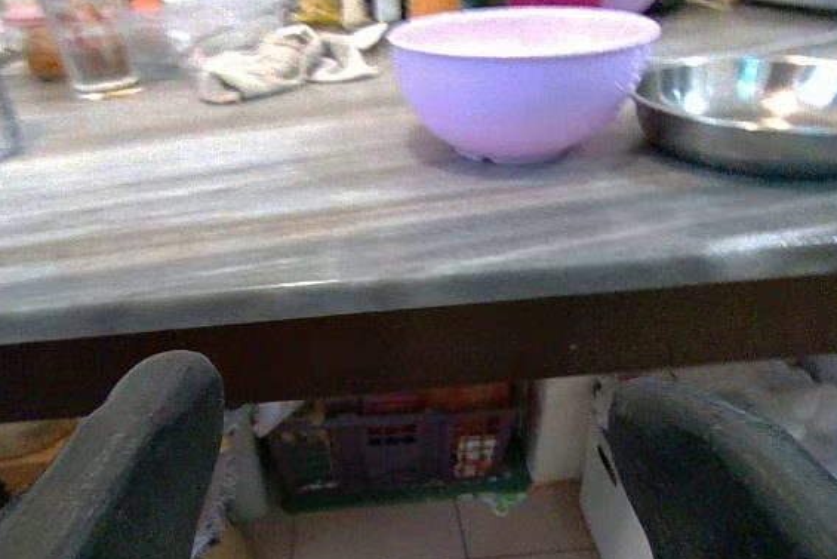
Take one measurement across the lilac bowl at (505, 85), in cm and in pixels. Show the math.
Real size ≈ 12.1 cm
Opposite edges: (399, 85), (637, 85)
Apparent size = 637 − 399 = 238 px
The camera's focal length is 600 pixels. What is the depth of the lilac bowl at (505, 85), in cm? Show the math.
Depth = focal length × real size / apparent size = 600 × 12.1 / 238 = 30.5 cm
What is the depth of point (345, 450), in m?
0.97
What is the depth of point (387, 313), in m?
0.25
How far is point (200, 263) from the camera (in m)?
0.27
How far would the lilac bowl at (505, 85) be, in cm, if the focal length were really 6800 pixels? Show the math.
Depth = focal length × real size / apparent size = 6800 × 12.1 / 238 = 345.7 cm
